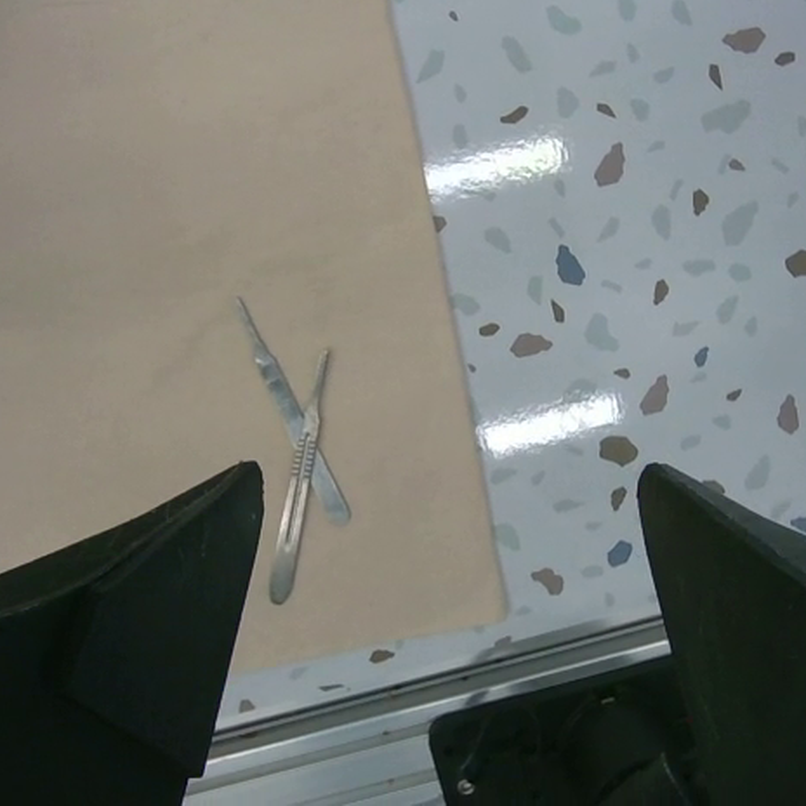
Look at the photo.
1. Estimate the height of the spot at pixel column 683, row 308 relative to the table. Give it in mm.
0 mm
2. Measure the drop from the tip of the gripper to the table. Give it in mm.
202 mm
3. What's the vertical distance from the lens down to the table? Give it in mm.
347 mm
